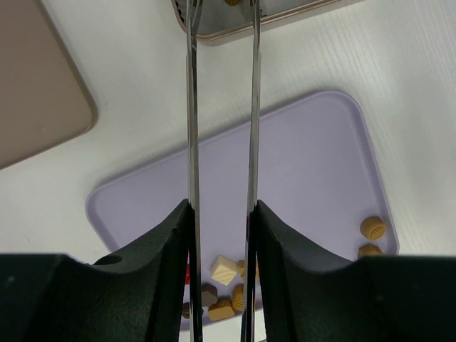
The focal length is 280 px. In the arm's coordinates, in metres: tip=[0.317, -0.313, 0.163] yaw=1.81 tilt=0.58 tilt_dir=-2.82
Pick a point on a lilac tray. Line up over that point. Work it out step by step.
Lilac tray: pixel (320, 182)
Where the gripper would land: (230, 148)
Offset right in the picture ≈ 0.096 m
Offset up in the picture ≈ -0.035 m
Picture right, in the arm's axes = (cos(yaw), sin(yaw)) = (cos(1.81), sin(1.81)) = (-0.237, 0.972)
Picture up, in the arm's axes = (-sin(yaw), cos(yaw)) = (-0.972, -0.237)
Move = offset right × picture right + offset up × picture up = 0.096 × (-0.237, 0.972) + (-0.035) × (-0.972, -0.237) = (0.011, 0.102) m
New position = tip + move = (0.317, -0.313) + (0.011, 0.102) = (0.328, -0.211) m
Distance to move = √(0.011² + 0.102²) = 0.103 m
Lined up before the move (within 0.02 m)? 0.103 ≥ 0.02, so no
